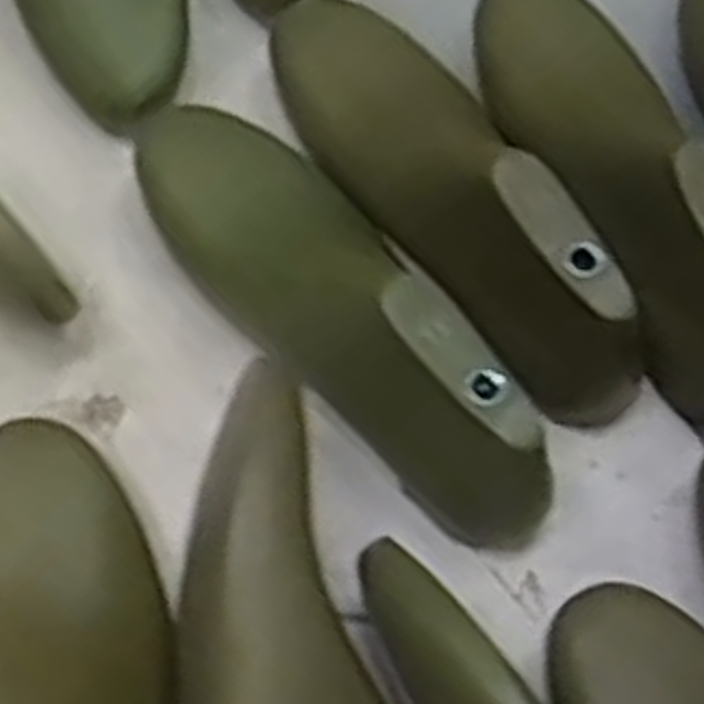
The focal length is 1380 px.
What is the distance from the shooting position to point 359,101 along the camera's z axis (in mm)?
723

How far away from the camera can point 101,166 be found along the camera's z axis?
73.7cm

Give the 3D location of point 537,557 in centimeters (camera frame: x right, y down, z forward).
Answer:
(8.4, 9.3, 62.9)

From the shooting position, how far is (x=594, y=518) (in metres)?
0.637

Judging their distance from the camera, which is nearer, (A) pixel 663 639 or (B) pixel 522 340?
(A) pixel 663 639

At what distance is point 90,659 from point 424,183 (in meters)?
0.297

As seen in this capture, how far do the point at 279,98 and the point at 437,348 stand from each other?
8.93 inches

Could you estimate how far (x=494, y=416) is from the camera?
1.870 ft

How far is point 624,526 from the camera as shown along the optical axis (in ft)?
2.085

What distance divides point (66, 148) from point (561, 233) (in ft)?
0.942

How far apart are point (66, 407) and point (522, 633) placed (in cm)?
23.8

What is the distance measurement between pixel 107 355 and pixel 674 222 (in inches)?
11.02

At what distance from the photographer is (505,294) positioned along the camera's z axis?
0.679 meters

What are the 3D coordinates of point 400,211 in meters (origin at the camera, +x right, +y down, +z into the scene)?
(0.024, -0.071, 0.699)

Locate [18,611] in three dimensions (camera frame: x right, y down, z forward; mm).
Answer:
(-130, 101, 532)

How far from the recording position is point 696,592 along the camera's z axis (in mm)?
625

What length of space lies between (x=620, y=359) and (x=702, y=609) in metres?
0.120

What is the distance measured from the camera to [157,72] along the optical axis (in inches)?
29.18

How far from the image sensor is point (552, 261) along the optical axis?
607mm

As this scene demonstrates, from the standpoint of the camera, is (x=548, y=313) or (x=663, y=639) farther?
(x=548, y=313)
